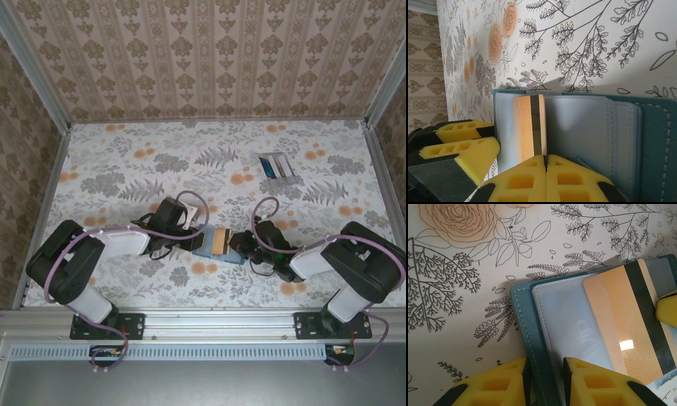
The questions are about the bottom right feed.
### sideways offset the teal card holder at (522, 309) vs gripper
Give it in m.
left 0.014 m

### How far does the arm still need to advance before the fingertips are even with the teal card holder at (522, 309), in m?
about 0.012 m

